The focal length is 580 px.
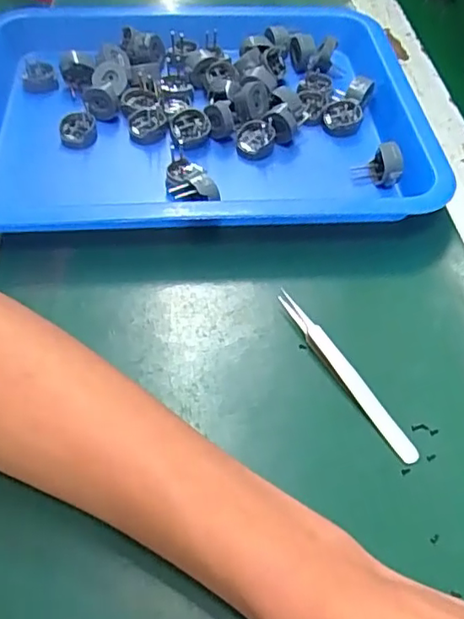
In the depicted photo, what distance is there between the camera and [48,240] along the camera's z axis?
1.211ft

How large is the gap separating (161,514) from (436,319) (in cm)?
19.6

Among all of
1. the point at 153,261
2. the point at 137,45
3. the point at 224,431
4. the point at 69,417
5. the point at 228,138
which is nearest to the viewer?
the point at 69,417

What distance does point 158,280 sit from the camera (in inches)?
13.98

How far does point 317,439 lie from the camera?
29.0 centimetres

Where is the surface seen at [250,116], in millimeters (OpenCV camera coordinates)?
(13, -142, 424)

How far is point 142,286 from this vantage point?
1.149 ft

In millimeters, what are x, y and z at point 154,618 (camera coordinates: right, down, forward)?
(-31, 125, 237)

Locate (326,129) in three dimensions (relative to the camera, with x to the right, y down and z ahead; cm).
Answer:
(7.2, -13.7, 44.0)

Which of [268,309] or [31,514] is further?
[268,309]

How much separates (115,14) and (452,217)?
32.4 centimetres

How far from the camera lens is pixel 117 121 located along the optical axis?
43.8 cm

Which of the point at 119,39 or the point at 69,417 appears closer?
the point at 69,417

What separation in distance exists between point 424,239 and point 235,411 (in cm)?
17.4

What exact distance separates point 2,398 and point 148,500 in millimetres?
74

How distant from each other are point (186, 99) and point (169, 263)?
162 mm

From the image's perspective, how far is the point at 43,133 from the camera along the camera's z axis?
0.434 m

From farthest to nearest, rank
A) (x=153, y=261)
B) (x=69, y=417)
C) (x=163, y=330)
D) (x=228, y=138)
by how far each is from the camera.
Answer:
(x=228, y=138) → (x=153, y=261) → (x=163, y=330) → (x=69, y=417)

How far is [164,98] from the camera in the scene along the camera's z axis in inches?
17.53

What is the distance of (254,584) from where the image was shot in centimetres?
20.9

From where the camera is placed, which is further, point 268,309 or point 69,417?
point 268,309

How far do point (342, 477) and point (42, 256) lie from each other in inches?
8.57

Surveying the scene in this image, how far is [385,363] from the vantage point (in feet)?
1.050
